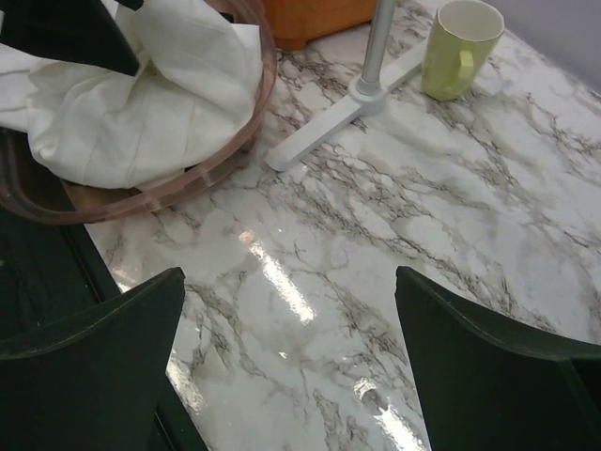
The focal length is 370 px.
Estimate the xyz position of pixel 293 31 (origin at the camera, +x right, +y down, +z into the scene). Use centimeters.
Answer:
(-1.5, -29.7, 55.6)

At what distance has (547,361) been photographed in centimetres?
5.6

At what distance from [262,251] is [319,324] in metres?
0.110

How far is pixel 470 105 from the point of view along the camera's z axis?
0.541m

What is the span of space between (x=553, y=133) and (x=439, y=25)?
230 mm

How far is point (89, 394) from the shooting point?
8.4 centimetres

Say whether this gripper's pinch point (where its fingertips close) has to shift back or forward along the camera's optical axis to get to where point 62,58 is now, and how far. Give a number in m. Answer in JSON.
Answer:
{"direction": "forward", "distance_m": 0.107}

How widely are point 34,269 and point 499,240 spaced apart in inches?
22.05

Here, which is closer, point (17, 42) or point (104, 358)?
point (104, 358)

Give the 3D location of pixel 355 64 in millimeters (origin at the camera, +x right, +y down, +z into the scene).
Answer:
(83, -257, 580)

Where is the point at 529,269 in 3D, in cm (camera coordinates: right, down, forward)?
(26.6, 4.9, 42.9)

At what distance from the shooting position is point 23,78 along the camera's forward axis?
1.380ft

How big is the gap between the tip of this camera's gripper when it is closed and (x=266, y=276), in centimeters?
28.4

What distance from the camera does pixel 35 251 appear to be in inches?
17.47

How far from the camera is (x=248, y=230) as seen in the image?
17.90 inches

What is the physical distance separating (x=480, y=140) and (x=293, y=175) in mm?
267

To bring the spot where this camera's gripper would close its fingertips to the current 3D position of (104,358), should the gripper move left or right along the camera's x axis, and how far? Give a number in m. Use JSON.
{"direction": "left", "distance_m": 0.043}

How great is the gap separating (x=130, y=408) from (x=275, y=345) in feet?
0.992

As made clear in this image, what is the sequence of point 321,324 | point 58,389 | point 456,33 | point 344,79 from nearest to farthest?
point 58,389
point 321,324
point 456,33
point 344,79

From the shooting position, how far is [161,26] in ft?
1.084

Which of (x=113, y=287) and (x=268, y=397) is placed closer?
(x=268, y=397)

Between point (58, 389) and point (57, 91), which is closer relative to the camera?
point (58, 389)

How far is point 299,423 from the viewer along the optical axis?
0.362m

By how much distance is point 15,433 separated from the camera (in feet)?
0.213

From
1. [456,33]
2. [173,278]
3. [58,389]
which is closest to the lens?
[58,389]

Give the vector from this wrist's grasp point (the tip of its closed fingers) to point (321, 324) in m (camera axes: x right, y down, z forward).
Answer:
(0.026, 0.087, 0.255)
